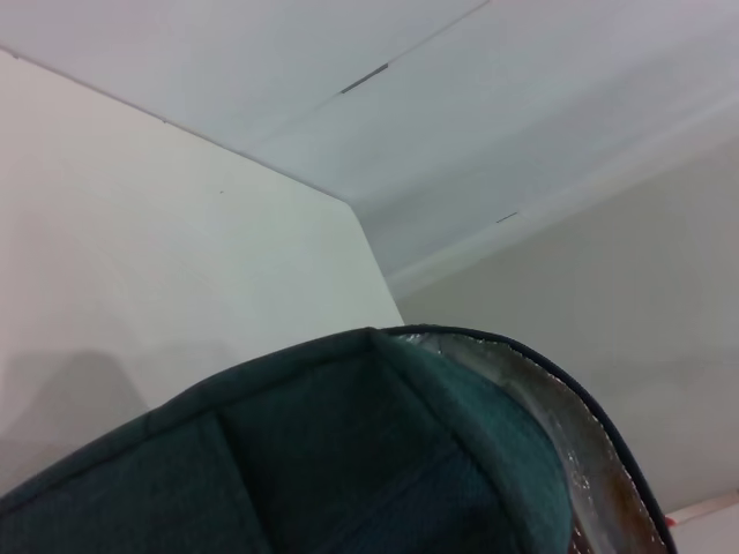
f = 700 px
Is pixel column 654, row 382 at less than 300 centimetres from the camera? Yes
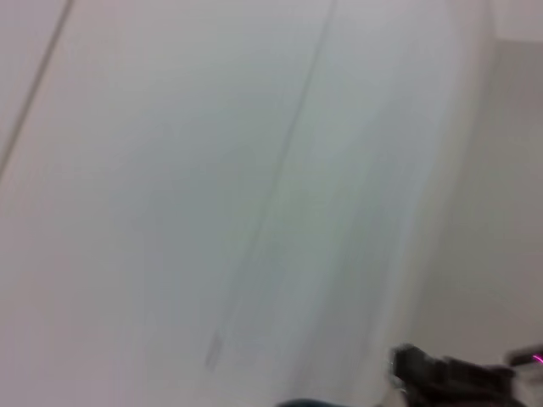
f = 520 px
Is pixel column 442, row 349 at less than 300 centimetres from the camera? Yes
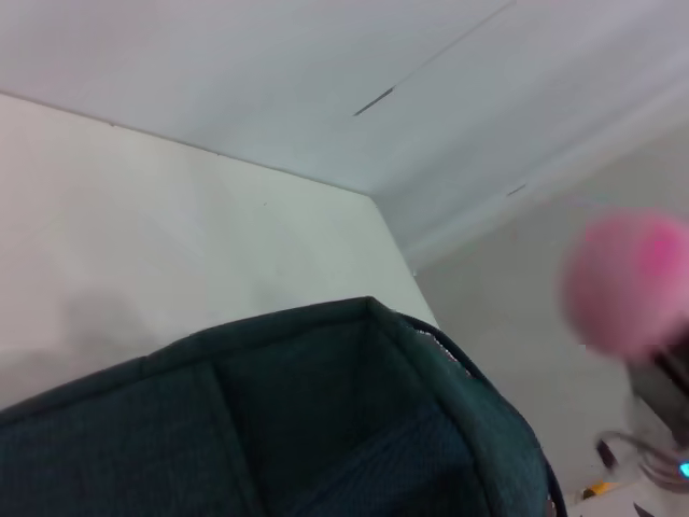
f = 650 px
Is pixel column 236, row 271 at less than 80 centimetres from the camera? Yes
